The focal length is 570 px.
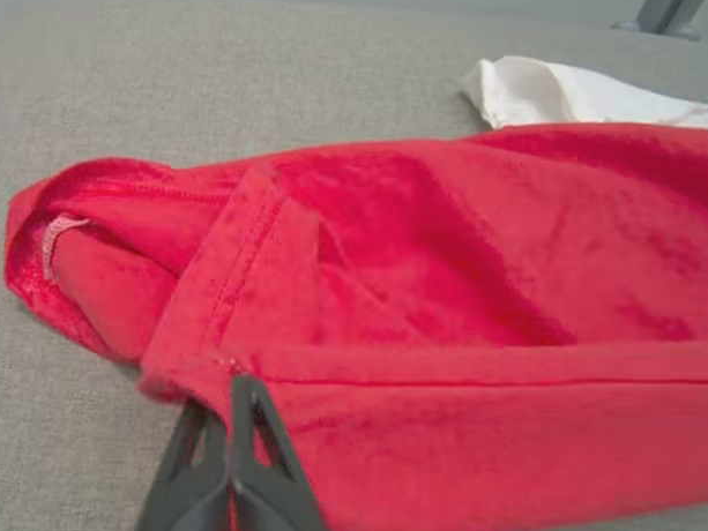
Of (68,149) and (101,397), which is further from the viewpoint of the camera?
(68,149)

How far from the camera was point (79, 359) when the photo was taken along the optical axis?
0.687ft

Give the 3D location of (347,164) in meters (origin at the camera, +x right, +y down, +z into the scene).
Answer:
(-0.004, -0.042, 0.251)

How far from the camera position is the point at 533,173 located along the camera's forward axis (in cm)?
25.7

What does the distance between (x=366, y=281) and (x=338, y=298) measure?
0.078 ft

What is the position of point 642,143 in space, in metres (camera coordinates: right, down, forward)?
(0.118, -0.049, 0.264)

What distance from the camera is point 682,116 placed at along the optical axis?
340 mm

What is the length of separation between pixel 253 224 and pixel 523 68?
0.635 ft

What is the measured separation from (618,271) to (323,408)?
15.7 cm

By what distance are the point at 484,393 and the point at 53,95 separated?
11.45 inches

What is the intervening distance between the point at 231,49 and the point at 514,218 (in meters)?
0.214

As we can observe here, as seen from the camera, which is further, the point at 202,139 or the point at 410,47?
the point at 410,47

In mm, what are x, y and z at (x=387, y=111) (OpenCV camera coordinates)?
(17, -84, 332)

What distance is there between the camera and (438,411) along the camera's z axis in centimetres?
15.7

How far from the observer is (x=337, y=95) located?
33.7cm

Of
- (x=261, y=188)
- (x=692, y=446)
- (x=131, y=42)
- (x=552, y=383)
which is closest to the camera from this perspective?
(x=552, y=383)

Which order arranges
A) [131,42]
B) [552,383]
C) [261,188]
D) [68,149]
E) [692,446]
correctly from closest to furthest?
[552,383], [692,446], [261,188], [68,149], [131,42]

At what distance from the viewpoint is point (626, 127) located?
0.880ft

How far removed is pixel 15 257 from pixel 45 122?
0.121 metres

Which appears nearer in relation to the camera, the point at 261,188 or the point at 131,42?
the point at 261,188

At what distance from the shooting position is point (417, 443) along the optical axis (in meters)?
0.161

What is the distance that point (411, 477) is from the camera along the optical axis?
0.528 feet

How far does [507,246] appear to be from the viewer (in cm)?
23.9
